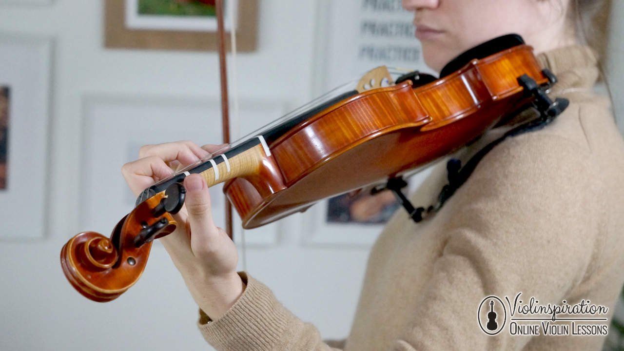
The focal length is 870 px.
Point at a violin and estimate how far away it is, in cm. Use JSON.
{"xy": [322, 154], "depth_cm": 73.8}
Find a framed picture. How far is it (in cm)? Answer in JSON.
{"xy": [154, 126], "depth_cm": 148.8}
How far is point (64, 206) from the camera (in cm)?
148.0
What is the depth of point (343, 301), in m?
1.602
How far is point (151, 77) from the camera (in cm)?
148.1
